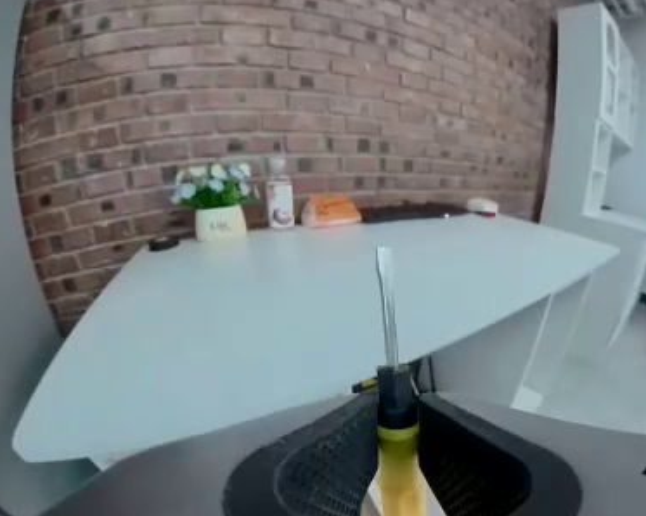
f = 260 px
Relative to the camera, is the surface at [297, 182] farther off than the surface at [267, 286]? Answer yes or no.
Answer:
Yes
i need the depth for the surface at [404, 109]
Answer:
Approximately 80cm
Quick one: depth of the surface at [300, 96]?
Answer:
Approximately 69cm
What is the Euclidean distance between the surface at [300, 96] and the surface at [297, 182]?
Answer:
Approximately 25cm
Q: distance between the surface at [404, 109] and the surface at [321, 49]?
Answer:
Approximately 33cm
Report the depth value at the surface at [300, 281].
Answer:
Approximately 42cm
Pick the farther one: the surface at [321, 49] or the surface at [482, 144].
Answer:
The surface at [482, 144]
